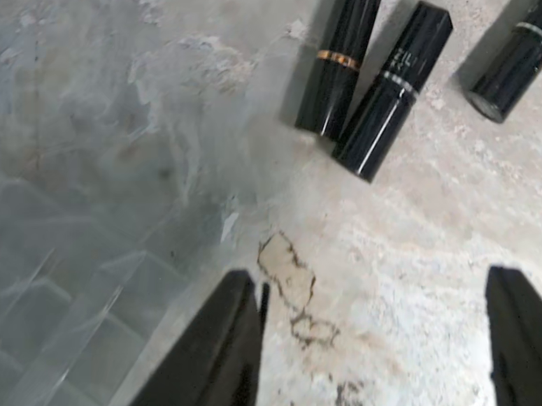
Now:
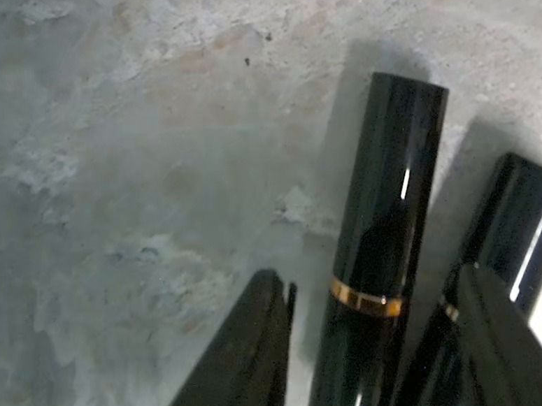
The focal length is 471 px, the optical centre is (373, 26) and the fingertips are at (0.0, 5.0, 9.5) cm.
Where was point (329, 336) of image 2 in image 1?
[314, 79]
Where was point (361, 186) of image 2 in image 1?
[339, 4]
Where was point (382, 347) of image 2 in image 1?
[345, 80]
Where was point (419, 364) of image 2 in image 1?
[363, 102]
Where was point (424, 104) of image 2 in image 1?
out of view
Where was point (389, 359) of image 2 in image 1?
[347, 91]
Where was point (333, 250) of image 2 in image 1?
[316, 55]
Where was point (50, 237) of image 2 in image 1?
[146, 30]
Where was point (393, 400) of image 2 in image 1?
[346, 120]
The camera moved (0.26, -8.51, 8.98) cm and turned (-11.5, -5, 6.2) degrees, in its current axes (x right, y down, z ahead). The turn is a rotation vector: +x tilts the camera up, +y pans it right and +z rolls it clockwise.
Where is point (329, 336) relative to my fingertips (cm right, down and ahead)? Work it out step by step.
In image 1: (314, 79)
Lens distortion: small
With the camera's turn undone = (314, 79) rotated by (11.5, 5, -6.2) degrees = (356, -12)
Shift in y = -12 − 336 = -348 px
Pixels from centre = -12 − 26 = -38 px
Depth = (focal length × move down − pixels from centre × move ahead) ÷ shift = (471 × (-8.51) − (-38) × 8.98) ÷ (-348) = (-4008.21 − (-341.24)) ÷ (-348) = -3666.97 ÷ (-348) = 10.5 cm
Right of the camera ≈ -1.0 cm
Down from the camera ≈ 6.5 cm
From the fingertips = (right, down, depth) − fingertips = (-1.0, 6.5, 10.5) − (0.0, 5.0, 9.5) = (-1.0, 1.5, 1.0) cm
Would the fingertips close on that exact spot? maybe
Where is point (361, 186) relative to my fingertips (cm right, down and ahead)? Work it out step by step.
In image 1: (339, 4)
Lens distortion: small
With the camera's turn undone = (339, 4) rotated by (11.5, 5, -6.2) degrees = (372, -91)
Shift in y = -91 − 186 = -277 px
Pixels from centre = -91 − 26 = -117 px
Depth = (focal length × move down − pixels from centre × move ahead) ÷ shift = (471 × (-8.51) − (-117) × 8.98) ÷ (-277) = (-4008.21 − (-1050.66)) ÷ (-277) = -2957.55 ÷ (-277) = 10.7 cm
Right of the camera ≈ -0.3 cm
Down from the camera ≈ 3.4 cm
From the fingertips = (right, down, depth) − fingertips = (-0.3, 3.4, 10.7) − (0.0, 5.0, 9.5) = (-0.3, -1.6, 1.2) cm
Would the fingertips close on that exact spot? no
